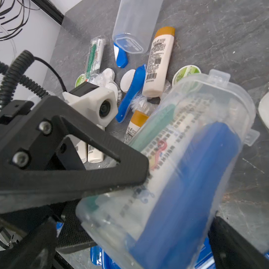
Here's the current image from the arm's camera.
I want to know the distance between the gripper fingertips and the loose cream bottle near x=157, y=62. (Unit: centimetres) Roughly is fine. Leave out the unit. 24
